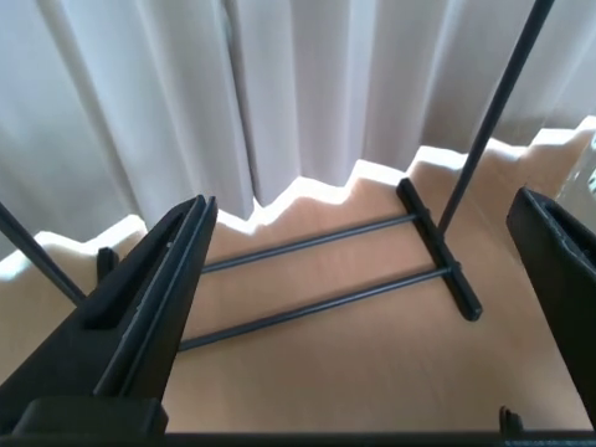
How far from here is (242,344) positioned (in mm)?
862

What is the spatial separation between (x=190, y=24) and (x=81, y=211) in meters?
0.49

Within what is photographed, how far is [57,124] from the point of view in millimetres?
747

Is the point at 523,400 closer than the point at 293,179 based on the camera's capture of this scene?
Yes

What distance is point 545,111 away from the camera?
1.05 metres

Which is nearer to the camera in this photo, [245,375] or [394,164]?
[245,375]

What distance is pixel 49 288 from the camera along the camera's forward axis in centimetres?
96.3

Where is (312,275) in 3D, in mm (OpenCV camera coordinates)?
(35, 120, 956)

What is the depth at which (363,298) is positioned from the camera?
914mm

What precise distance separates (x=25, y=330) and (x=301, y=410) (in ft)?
1.99

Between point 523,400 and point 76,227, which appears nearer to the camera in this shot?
point 523,400

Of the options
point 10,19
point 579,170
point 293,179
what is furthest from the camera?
point 293,179

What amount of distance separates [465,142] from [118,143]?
33.61 inches

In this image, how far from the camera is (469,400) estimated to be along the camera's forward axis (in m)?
0.78

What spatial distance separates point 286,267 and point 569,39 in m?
0.85

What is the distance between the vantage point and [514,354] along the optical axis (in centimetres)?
82.4

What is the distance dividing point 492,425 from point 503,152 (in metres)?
0.80

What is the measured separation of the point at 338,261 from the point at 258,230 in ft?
0.71

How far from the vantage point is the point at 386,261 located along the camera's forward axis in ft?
3.18

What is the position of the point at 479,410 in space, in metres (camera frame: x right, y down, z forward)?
(0.356, 0.366, 0.764)

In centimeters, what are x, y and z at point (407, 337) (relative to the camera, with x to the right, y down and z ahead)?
(23.7, 24.4, 85.9)

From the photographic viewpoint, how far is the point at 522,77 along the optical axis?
3.203ft

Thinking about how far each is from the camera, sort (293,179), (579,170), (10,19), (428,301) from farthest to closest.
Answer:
1. (293,179)
2. (428,301)
3. (579,170)
4. (10,19)
